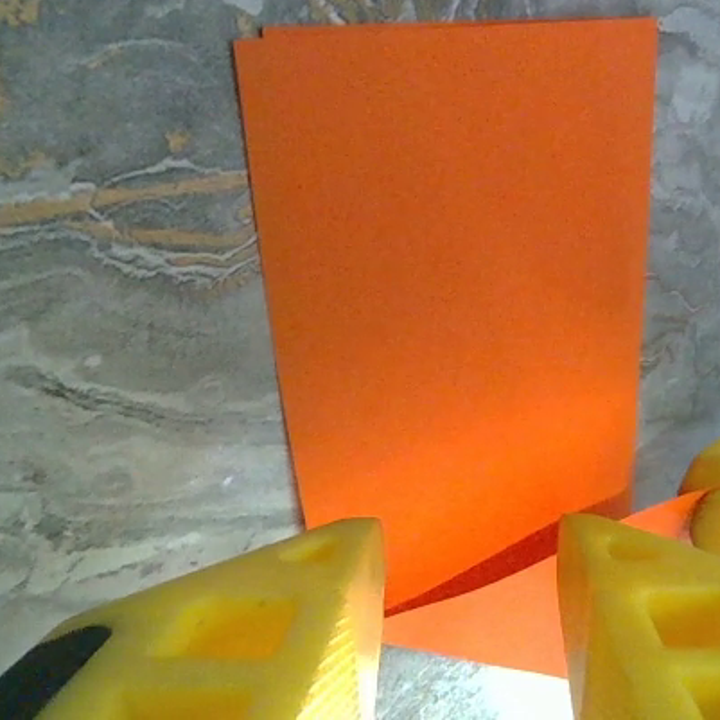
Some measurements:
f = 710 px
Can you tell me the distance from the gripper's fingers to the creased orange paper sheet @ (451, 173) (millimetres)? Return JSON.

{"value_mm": 62}

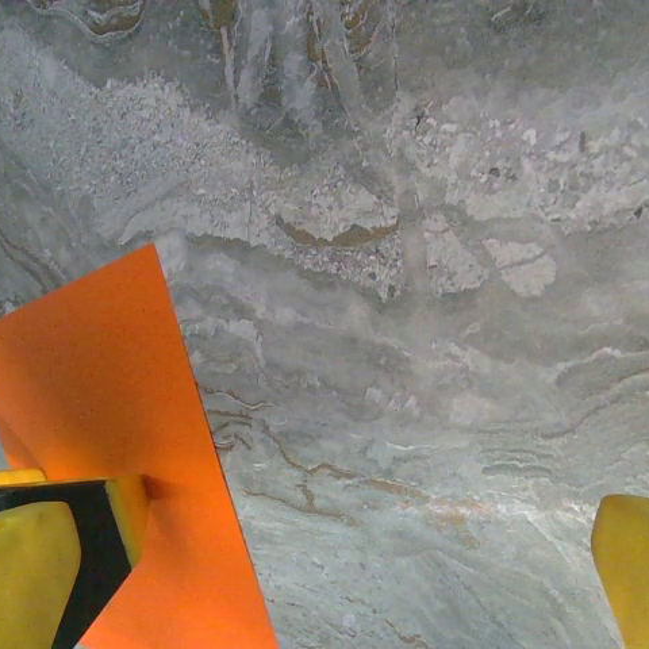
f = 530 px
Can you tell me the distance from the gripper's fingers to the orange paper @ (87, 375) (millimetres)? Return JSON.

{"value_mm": 184}

